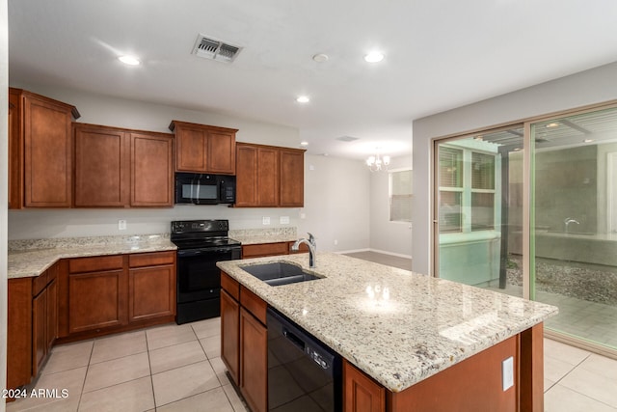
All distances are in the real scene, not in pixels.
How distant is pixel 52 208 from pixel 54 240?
0.54 meters

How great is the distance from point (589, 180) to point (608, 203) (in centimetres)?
26

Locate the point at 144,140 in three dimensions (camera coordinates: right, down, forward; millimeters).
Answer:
(-1943, -775, 3457)

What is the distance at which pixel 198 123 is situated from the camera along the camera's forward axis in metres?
3.98

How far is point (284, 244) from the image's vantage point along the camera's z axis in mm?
4082

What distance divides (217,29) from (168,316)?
2.97 m

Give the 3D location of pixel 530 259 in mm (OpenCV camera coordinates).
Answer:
(2459, 587, 3236)

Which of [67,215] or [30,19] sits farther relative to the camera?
[67,215]

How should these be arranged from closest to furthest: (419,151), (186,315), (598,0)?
(598,0), (186,315), (419,151)

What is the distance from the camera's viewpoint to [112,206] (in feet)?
10.8

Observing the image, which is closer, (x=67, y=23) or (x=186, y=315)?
(x=67, y=23)

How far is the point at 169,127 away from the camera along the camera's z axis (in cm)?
374

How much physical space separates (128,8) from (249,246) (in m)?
2.64

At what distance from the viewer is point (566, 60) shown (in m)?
2.54

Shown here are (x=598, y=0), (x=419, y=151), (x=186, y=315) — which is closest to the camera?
(x=598, y=0)

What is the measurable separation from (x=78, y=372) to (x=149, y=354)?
0.52 meters

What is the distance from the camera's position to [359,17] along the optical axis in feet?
6.55

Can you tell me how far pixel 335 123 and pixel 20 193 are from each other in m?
3.75

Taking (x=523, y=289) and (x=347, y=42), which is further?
(x=523, y=289)

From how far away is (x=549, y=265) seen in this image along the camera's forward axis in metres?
3.15

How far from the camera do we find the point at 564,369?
251cm

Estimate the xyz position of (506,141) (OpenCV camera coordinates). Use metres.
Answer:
(2.36, -0.77, 3.48)

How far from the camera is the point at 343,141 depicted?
5.79m
